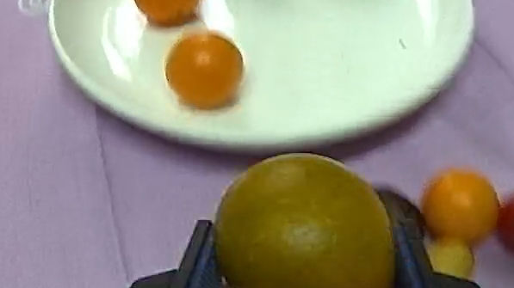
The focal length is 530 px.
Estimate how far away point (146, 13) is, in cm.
29.9
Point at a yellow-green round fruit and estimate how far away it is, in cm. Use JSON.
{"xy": [304, 239], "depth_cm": 9.9}
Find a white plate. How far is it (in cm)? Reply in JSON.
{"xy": [390, 70], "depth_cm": 29.8}
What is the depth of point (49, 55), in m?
0.293
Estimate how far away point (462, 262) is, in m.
0.203
